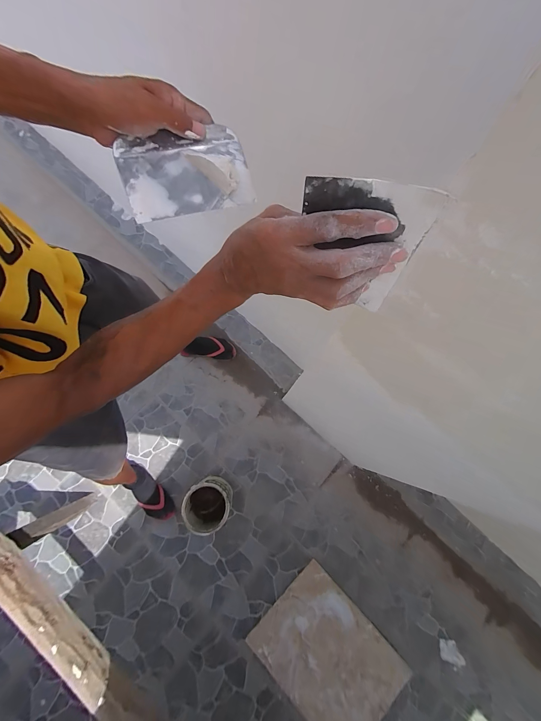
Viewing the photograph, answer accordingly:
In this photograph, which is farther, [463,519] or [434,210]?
[463,519]

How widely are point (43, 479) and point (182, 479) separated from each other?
1.877 ft

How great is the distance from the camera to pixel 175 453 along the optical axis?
1133 mm

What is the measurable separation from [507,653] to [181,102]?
1771mm

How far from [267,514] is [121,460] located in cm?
64.4

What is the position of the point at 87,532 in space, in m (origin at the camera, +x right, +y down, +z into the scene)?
(-0.717, 0.675, 1.070)

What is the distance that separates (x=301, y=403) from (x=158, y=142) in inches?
39.55

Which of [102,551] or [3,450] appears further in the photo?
[102,551]

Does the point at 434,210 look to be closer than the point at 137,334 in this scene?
Yes

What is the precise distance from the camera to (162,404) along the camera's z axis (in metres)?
1.180

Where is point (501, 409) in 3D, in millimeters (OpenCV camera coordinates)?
(225, 48, 266)

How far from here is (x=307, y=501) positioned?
1082 millimetres

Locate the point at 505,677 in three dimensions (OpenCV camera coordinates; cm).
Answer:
(81.0, 109.0, 93.8)

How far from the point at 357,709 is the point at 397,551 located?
0.465 metres

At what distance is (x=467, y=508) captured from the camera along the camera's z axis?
1.093 m

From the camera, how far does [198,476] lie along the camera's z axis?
1.103 m

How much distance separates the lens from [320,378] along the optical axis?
1.166 meters

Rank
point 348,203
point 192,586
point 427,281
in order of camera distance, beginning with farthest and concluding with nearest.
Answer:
point 192,586
point 427,281
point 348,203

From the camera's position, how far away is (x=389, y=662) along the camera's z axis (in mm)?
923

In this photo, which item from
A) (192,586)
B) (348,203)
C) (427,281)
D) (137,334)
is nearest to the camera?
(348,203)

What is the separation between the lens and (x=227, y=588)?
39.71 inches

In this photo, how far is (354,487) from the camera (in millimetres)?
1108

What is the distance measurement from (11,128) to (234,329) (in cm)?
146.7
